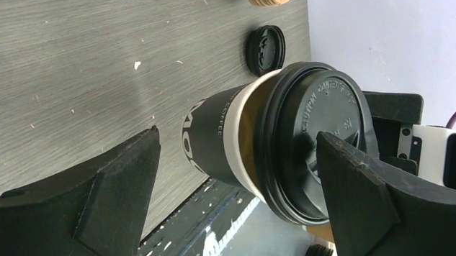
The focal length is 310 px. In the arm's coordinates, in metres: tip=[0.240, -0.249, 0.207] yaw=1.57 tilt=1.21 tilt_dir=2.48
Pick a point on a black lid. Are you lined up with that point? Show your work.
Black lid: at (266, 39)
Spot straight below the gripper: (36, 112)
Offset right in the image ≈ 0.348 m
Offset up in the image ≈ 0.099 m
Image right, in the arm's axes = (cos(yaw), sin(yaw)) = (cos(1.57), sin(1.57)) = (0.001, 1.000)
Image up, in the arm's axes = (-sin(yaw), cos(yaw)) = (-1.000, 0.001)
Move = offset right * image right + offset up * image up = 0.348 * (0.001, 1.000) + 0.099 * (-1.000, 0.001) = (-0.099, 0.348) m
Goal = tip + move = (0.240, -0.249) + (-0.099, 0.348) = (0.141, 0.099) m
Distance to move = sqrt((-0.099)^2 + 0.348^2) = 0.362 m
Lined up (within 0.02 m)? 0.362 >= 0.02, so no
